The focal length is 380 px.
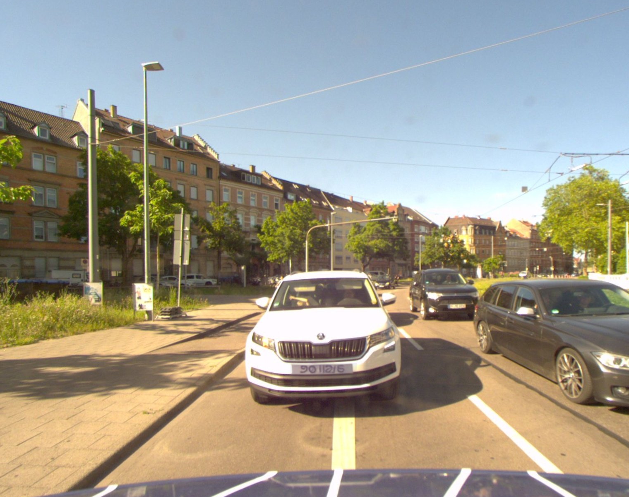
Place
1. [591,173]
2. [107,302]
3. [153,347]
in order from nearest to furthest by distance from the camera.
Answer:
[153,347], [107,302], [591,173]

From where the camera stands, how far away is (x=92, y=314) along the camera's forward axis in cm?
1096

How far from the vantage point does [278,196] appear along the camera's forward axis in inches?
2647

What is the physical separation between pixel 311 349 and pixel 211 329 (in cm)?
871

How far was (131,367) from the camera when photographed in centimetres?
697

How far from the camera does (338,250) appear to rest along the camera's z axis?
7925cm

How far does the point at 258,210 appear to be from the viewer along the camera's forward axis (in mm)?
63437

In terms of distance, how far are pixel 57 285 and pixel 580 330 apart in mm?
23888

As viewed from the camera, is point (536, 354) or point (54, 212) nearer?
point (536, 354)

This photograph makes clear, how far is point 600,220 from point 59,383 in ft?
218

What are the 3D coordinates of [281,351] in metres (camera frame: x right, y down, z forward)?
(-0.32, 1.10, 3.97)

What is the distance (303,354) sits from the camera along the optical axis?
12.7ft

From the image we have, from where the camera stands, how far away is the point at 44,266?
4177cm

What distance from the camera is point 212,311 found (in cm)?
1712

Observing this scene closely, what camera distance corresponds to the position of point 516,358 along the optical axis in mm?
5290

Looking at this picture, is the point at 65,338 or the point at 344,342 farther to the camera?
the point at 65,338

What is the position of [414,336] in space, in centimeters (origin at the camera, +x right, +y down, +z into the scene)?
(273, 235, 968)

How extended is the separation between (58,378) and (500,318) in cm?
728

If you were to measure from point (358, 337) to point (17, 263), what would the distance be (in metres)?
47.1

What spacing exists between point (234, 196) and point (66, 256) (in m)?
24.3

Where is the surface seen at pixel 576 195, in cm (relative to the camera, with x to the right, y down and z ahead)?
(4037, -811, 5574)

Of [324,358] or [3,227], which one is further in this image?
[3,227]

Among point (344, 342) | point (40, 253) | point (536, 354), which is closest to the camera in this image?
point (344, 342)
